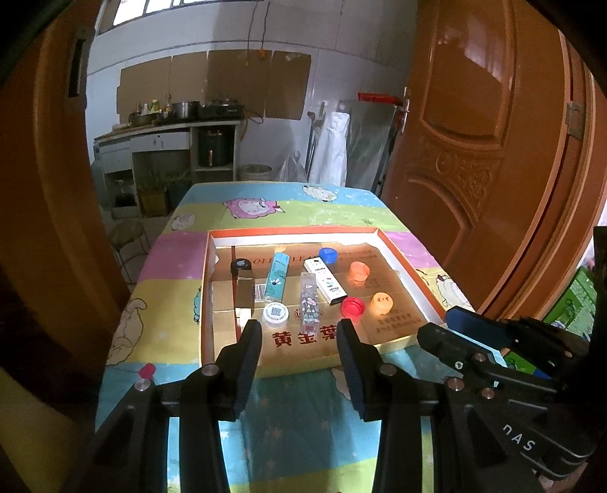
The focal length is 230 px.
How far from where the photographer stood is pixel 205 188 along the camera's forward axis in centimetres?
55.9

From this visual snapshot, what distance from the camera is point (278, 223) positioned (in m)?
0.445

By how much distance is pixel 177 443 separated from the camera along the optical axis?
139 millimetres

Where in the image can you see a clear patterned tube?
(309,302)

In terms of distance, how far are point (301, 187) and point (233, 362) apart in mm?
586

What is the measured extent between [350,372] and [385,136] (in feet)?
5.061

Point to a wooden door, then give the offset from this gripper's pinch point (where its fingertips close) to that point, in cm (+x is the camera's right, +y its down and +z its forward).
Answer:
(486, 152), offset (54.8, -36.8, 33.2)

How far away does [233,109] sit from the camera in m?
1.254

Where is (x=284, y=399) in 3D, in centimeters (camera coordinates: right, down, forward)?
(-1.6, 12.8, 19.5)

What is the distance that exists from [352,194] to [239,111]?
118.0cm

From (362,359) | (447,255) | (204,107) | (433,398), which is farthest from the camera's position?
(204,107)

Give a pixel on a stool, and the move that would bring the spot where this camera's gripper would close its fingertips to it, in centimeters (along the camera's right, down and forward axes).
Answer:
[127,231], offset (-93.6, -21.4, 86.6)

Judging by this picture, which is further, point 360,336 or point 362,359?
point 360,336

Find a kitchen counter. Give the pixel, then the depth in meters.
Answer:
(167, 133), 1.220 meters

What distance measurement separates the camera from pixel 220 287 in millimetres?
286

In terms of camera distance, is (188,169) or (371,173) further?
(188,169)

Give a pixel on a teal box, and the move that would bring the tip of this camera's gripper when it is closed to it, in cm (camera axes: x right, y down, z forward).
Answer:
[277, 279], offset (-2.9, -1.7, 16.5)

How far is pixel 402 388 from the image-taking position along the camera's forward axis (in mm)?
66

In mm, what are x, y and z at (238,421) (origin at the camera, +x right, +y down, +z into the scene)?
(-56, 141, 171)

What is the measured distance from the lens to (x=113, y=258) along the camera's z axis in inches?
8.88

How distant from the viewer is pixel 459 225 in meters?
0.625

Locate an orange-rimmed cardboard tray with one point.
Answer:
(208, 288)

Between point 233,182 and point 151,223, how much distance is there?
135.0 centimetres
